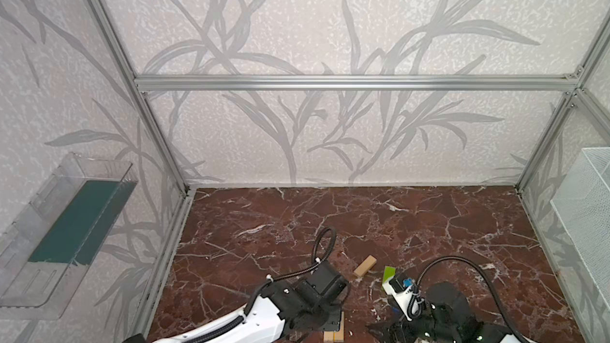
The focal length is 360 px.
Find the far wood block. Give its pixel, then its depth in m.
(366, 263), 1.028 m
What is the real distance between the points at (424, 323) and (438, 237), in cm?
44.4
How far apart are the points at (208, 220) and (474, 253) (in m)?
0.840
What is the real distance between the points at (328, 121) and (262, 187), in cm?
33.7
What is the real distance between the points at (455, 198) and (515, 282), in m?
0.344
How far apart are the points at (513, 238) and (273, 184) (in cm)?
81.7
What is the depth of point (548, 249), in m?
1.137
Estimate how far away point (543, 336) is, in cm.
90.6
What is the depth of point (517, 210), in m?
1.181
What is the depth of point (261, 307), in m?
0.549
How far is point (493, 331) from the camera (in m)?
0.626
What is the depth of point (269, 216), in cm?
115.7
